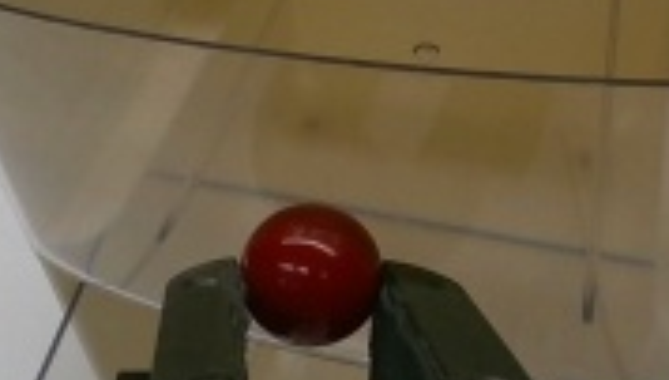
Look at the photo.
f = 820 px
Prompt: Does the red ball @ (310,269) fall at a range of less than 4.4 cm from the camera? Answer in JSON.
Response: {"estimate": false}

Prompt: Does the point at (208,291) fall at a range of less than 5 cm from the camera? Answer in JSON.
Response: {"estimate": false}

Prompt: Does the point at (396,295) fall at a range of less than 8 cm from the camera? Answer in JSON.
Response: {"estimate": false}

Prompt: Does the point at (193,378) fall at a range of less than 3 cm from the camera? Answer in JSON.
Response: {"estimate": false}

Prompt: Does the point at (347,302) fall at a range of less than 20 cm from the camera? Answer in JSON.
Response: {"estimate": true}

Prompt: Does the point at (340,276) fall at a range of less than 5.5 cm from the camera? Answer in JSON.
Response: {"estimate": false}

